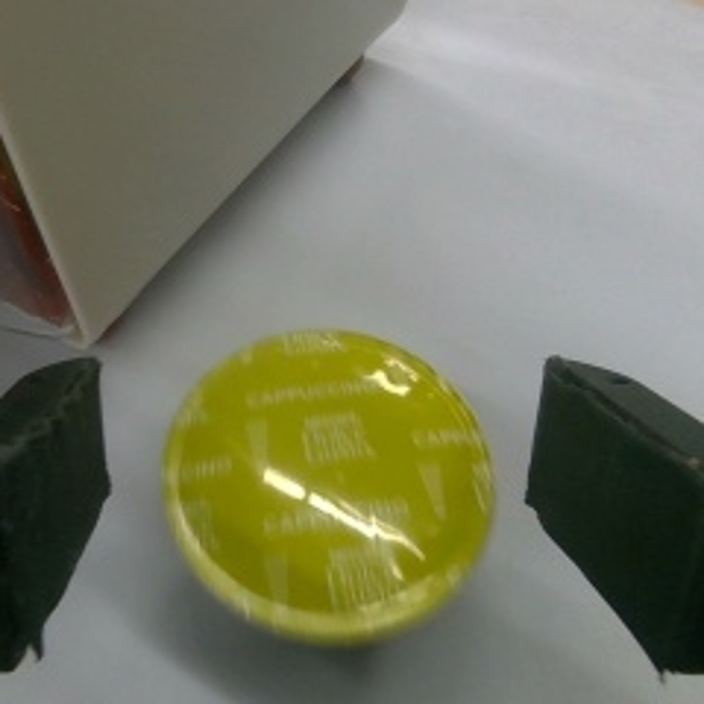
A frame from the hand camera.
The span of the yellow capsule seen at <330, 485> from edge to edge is 5.2 cm.
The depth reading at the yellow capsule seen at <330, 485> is 10.1 cm.
